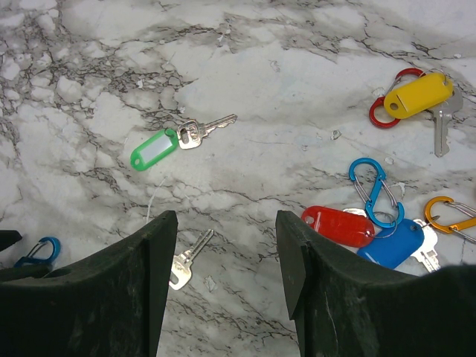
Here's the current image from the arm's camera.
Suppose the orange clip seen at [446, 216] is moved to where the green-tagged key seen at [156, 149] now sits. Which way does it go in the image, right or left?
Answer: left
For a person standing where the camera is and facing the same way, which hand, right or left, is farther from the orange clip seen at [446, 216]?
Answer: left
